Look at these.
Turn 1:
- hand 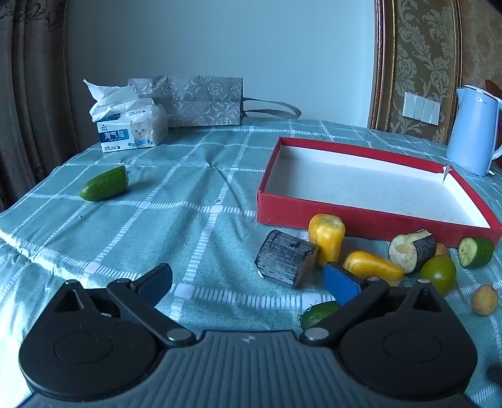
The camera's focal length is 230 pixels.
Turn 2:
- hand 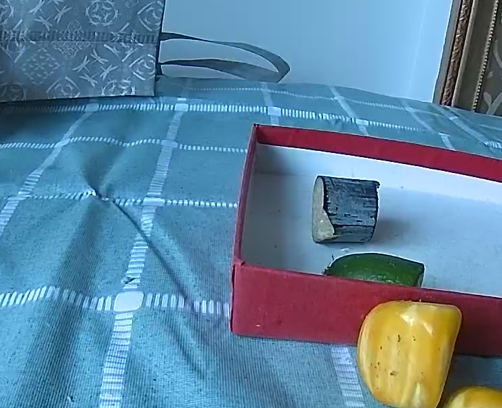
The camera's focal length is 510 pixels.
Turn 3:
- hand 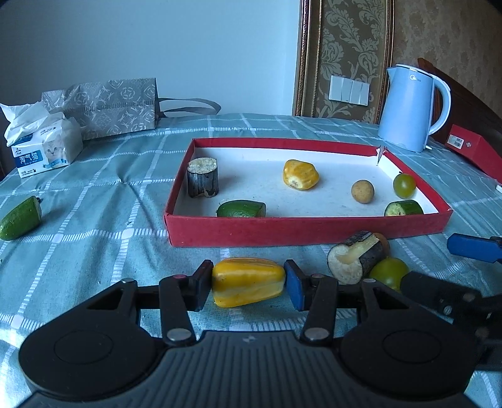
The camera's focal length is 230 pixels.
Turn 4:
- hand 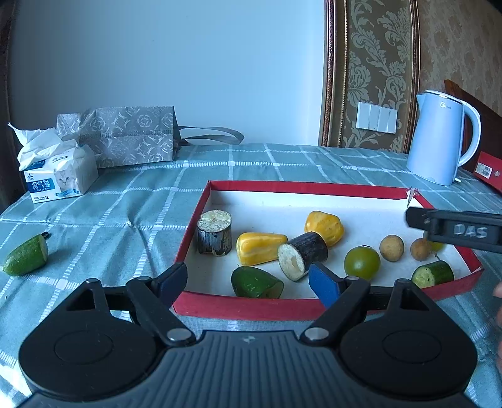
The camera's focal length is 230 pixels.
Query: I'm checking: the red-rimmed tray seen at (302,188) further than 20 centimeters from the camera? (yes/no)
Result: yes
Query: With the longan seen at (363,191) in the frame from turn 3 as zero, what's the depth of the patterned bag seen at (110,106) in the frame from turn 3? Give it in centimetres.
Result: Around 15.7 centimeters, I think.
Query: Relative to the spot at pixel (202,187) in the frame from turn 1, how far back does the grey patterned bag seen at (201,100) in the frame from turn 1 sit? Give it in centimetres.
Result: Just about 21.9 centimeters.
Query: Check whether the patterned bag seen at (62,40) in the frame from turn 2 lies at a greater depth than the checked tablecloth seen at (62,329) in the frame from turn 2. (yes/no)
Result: yes
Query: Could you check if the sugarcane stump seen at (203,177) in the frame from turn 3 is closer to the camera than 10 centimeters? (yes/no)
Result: no
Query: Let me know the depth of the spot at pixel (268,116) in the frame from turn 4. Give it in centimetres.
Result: Close to 69.5 centimeters.
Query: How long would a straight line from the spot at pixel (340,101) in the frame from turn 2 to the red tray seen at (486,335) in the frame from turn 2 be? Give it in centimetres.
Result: Looks like 44.3 centimeters.
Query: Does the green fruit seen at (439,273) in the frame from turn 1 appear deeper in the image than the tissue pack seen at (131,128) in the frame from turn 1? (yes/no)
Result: no
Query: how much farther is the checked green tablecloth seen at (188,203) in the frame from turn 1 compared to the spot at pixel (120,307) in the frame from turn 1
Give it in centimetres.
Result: Estimated 17.6 centimeters.
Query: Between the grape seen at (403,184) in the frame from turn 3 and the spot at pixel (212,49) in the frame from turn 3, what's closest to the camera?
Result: It's the grape seen at (403,184) in the frame from turn 3.
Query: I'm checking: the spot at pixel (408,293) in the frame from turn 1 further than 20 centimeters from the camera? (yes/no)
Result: no
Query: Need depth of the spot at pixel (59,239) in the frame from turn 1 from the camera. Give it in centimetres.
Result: Somewhere near 19.4 centimeters.
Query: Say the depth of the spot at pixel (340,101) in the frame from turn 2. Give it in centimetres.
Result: Around 60.1 centimeters.
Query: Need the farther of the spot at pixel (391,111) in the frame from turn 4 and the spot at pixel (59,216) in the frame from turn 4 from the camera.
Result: It would be the spot at pixel (391,111) in the frame from turn 4.
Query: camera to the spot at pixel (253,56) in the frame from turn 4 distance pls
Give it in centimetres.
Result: About 60.0 centimeters from the camera.
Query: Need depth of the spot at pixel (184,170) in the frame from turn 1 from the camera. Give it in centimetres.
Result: Close to 32.4 centimeters.
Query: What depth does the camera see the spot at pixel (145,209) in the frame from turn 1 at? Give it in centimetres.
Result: It's roughly 24.9 centimeters from the lens.
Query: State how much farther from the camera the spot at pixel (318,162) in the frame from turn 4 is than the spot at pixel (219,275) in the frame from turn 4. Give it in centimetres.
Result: The spot at pixel (318,162) in the frame from turn 4 is 29.1 centimeters farther back.
